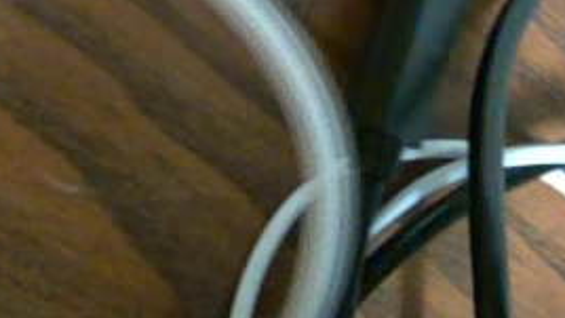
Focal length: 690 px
From the lens, pixel x=268, y=285 is about 0.108 metres away.
The z-distance from the camera to pixel x=464, y=108 is 0.120 metres.
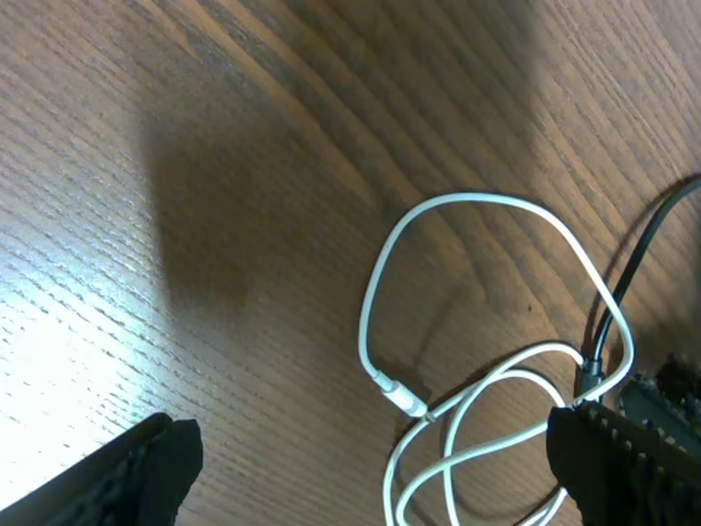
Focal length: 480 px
From the lens, pixel x=378, y=154 is about 0.168 metres away.
The z-distance from the camera to pixel x=275, y=307 is 0.165 metres.
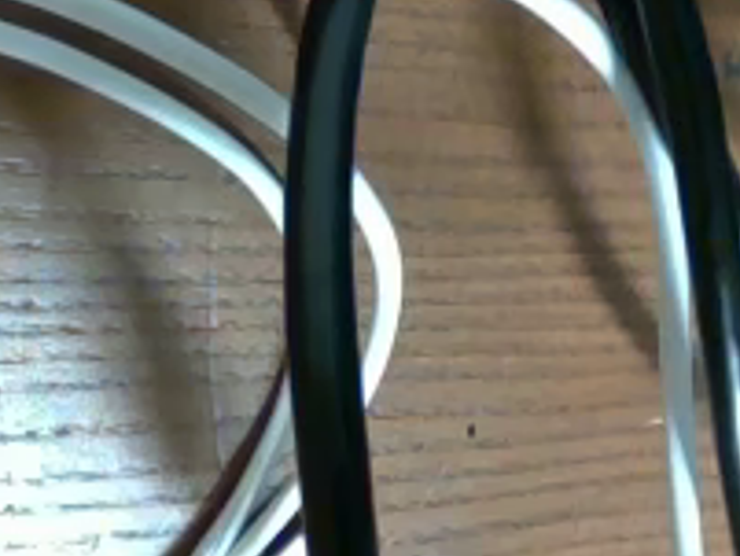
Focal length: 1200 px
From the lens, pixel x=57, y=303 is about 0.129 metres away.
The z-distance from the camera to pixel x=208, y=377 is 0.140 metres.
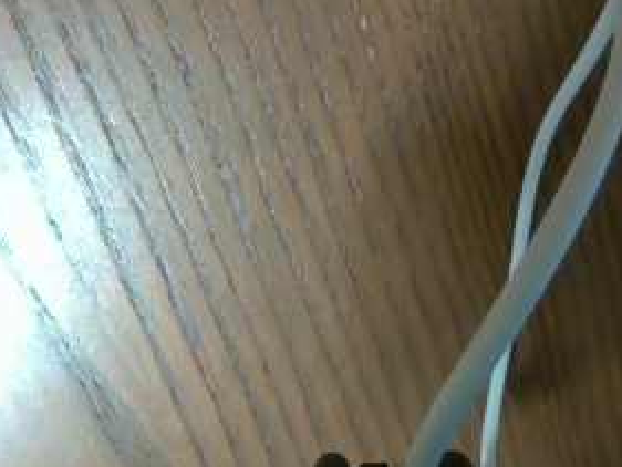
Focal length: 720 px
From the lens, pixel x=563, y=366 is about 0.161 metres away.
The z-distance from the camera to pixel x=585, y=47 is 0.142 metres.
